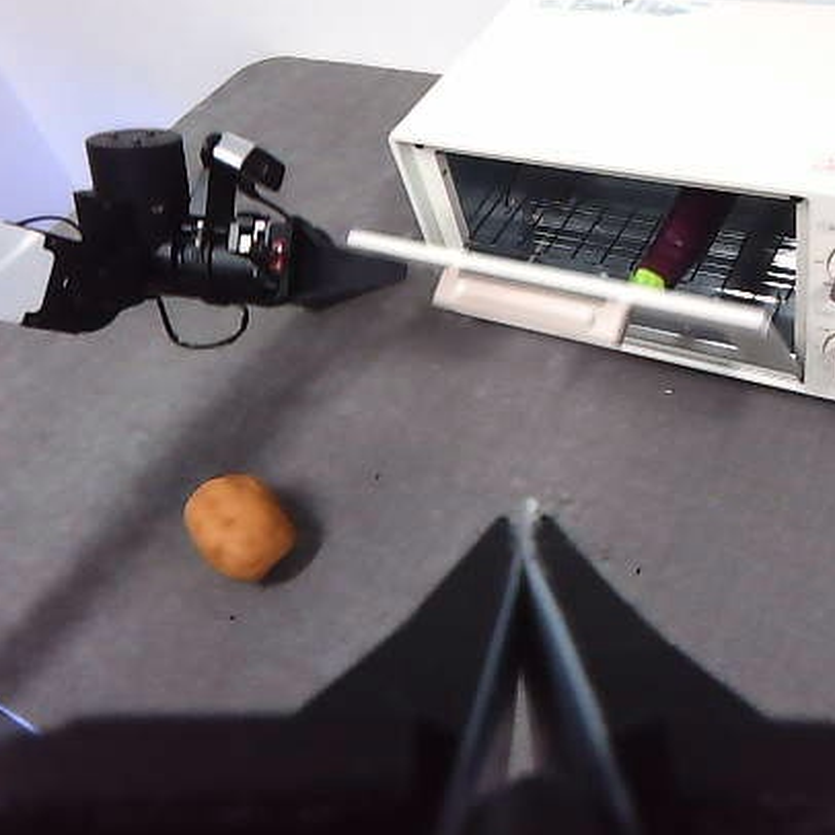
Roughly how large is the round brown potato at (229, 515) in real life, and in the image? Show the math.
Physical span ≈ 7.7 cm
Endpoints: (202, 486), (275, 565)
Apparent span = √((275 - 202)² + (565 - 486)²) = 108 px
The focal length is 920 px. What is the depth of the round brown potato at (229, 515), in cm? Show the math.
Depth = focal length × physical span / apparent span = 920 × 7.7 / 108 = 65.6 cm
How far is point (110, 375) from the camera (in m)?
0.832
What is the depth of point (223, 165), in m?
0.646
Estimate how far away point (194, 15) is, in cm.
123.7
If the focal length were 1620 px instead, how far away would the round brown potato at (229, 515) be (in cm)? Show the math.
Depth = focal length × physical span / apparent span = 1620 × 7.7 / 108 = 115.5 cm
